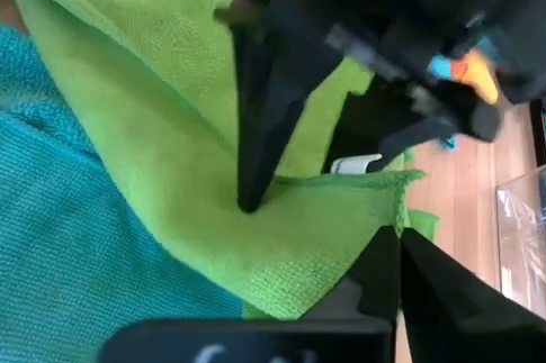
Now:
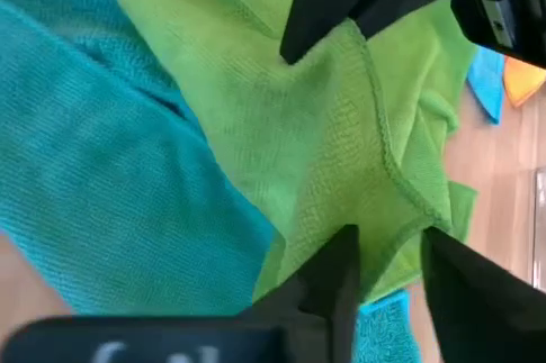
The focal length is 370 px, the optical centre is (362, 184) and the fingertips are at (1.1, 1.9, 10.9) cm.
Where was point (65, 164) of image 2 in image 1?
[4, 237]
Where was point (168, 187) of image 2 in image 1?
[119, 247]
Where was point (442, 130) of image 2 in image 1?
[399, 161]
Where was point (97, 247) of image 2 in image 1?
[41, 321]
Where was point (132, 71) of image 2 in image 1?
[75, 135]
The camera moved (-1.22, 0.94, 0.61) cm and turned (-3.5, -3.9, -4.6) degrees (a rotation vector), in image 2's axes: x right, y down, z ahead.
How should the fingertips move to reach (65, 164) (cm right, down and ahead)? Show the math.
Same point in image 1: (4, 237)
Lens distortion: small
Without the rotation = (4, 237) rotated by (3.5, 3.9, 4.6) degrees = (49, 186)
Shift in y = 186 − 164 = 22 px
Pixels from centre = 186 − 184 = 2 px
Depth = (focal length × move down − pixels from centre × move ahead) ÷ shift = (370 × 0.94 − 2 × 0.61) ÷ 22 = (347.8 − 1.22) ÷ 22 = 346.58 ÷ 22 = 15.8 cm
Right of the camera ≈ -12.9 cm
Down from the camera ≈ -0.9 cm
Offset = (right, down, depth) − fingertips = (-12.9, -0.9, 15.8) − (1.1, 1.9, 10.9) = (-14.0, -2.8, 4.9) cm
Is that point where the fingertips would close? no
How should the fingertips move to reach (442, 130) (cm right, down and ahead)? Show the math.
Same point in image 1: (399, 161)
Lens distortion: small, but the shift is too small to rely on once the turn is undone
Depth by eye ≈ 34.8 cm
Right of the camera = (x − centre x) × depth ÷ focal length = (442 − 362) × 34.8 ÷ 370 = 7.5 cm
Down from the camera = (y − centre y) × depth ÷ focal length = (130 − 184) × 34.8 ÷ 370 = -5.1 cm
Offset = (right, down, depth) − fingertips = (7.5, -5.1, 34.8) − (1.1, 1.9, 10.9) = (6.4, -7.0, 23.9) cm
Is that point where the fingertips would close? no
